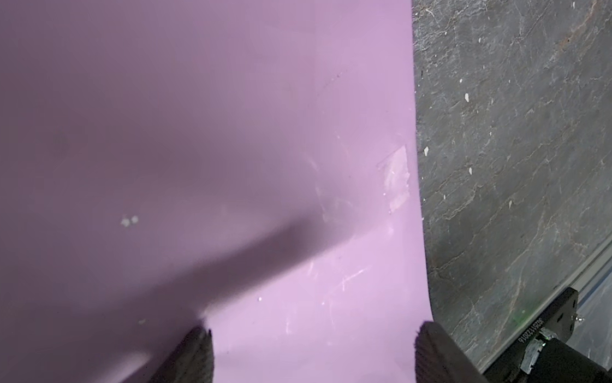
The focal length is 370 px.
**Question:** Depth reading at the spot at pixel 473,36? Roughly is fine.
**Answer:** It's about 24cm away.

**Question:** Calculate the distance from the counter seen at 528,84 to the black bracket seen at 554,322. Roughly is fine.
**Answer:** It's about 29cm.

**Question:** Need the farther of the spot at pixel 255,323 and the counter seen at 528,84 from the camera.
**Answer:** Farther: the counter seen at 528,84

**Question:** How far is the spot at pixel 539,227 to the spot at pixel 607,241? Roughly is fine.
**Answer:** Somewhere around 23cm.

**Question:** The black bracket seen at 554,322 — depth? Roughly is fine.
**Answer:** Looks like 45cm.

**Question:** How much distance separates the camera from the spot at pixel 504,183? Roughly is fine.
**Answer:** It's about 32cm away.

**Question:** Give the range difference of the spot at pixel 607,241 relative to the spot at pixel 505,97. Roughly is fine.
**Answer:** The spot at pixel 607,241 is 24cm farther back.

